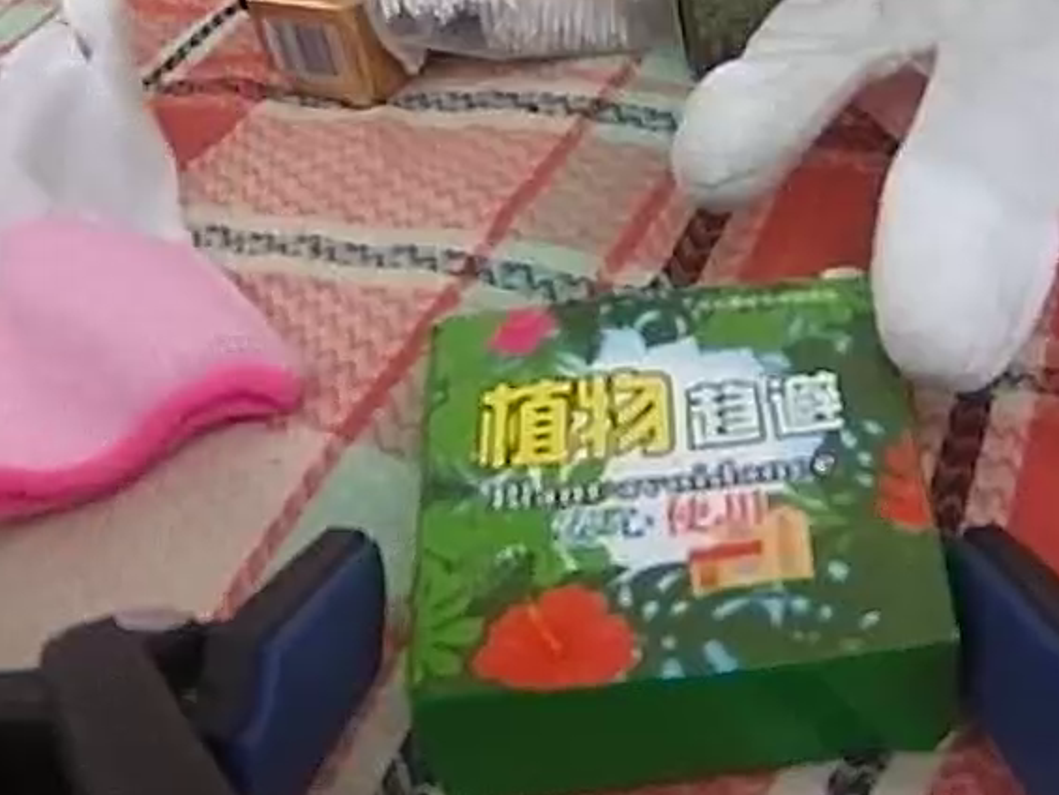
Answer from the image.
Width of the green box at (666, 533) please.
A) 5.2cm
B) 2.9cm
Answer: A) 5.2cm
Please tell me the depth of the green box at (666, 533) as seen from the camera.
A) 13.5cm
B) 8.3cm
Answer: A) 13.5cm
